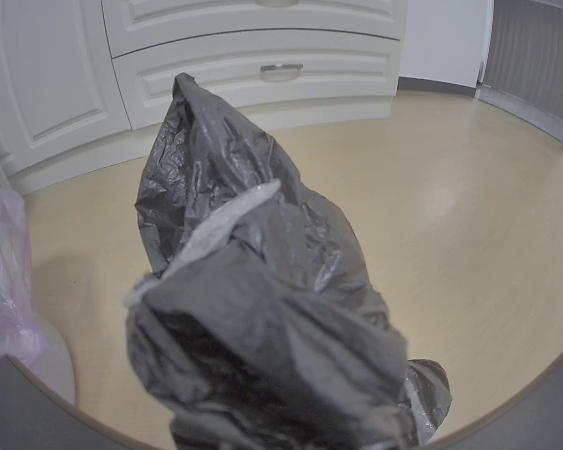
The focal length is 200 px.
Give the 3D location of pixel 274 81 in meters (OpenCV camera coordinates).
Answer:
(-0.019, -0.350, 0.427)

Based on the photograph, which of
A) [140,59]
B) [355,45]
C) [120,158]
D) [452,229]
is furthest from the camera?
[120,158]

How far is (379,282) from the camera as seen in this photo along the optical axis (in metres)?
0.209

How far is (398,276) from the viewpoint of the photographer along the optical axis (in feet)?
0.690

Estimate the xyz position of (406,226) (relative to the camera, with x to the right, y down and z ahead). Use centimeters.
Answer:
(17.5, 0.6, 26.1)

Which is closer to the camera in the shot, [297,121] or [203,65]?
[203,65]

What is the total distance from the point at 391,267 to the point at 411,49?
1.477 meters

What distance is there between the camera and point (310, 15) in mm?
326

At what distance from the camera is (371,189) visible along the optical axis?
32.3cm

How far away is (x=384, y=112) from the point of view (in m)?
0.577

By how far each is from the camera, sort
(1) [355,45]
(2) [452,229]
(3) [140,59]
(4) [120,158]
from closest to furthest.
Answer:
(2) [452,229], (3) [140,59], (1) [355,45], (4) [120,158]

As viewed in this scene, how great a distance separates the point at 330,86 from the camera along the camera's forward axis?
470 millimetres

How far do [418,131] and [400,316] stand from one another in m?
0.588

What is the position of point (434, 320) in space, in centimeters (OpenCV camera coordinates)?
(15.3, 10.1, 17.0)

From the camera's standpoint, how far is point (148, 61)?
12.32 inches

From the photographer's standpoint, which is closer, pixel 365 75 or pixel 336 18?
pixel 336 18

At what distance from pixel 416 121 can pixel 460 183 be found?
40.7 centimetres

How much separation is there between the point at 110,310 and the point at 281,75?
1.840 feet

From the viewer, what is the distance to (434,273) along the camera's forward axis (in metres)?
0.206

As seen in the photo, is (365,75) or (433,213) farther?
(365,75)

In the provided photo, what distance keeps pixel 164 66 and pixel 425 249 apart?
0.597 m

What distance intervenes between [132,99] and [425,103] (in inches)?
49.12

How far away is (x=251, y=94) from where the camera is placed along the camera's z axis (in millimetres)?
438
